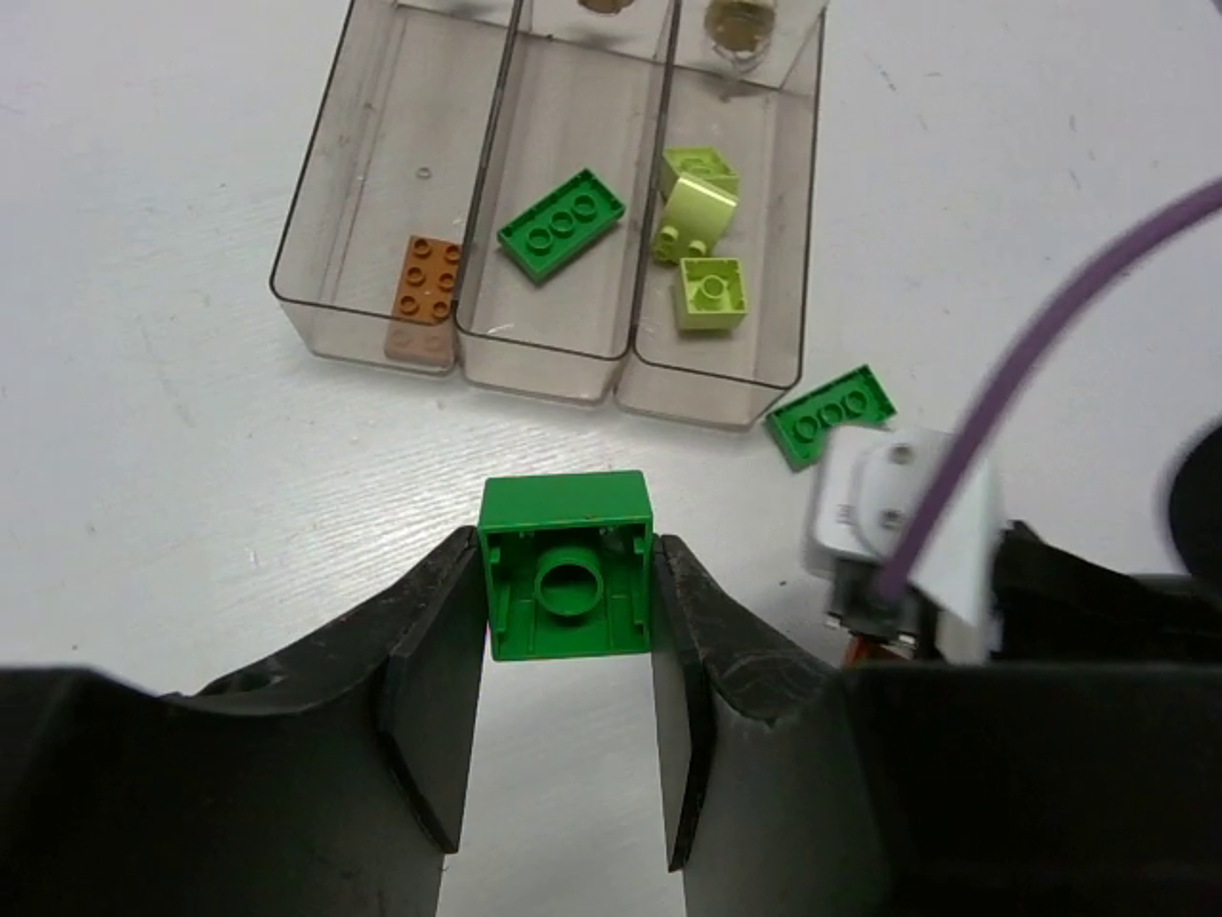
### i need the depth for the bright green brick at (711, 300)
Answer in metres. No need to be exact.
I'd estimate 0.39 m.

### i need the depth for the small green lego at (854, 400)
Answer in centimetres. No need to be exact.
Around 40 cm.

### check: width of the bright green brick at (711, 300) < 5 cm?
yes

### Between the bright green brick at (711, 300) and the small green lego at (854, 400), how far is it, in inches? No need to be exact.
Looks like 4 in.

